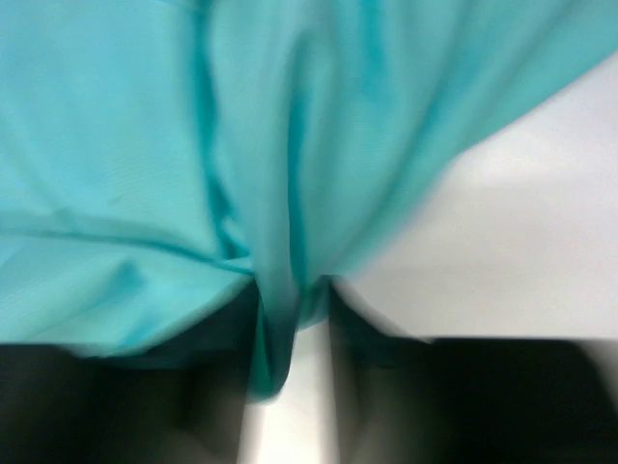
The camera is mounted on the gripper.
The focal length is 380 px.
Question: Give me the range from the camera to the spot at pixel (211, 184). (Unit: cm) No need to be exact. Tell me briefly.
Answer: Maybe 16 centimeters.

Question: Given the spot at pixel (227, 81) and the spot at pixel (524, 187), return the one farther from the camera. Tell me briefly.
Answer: Farther: the spot at pixel (524, 187)

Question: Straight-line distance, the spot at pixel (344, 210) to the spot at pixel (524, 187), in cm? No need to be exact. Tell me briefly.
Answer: It's about 10 centimeters.

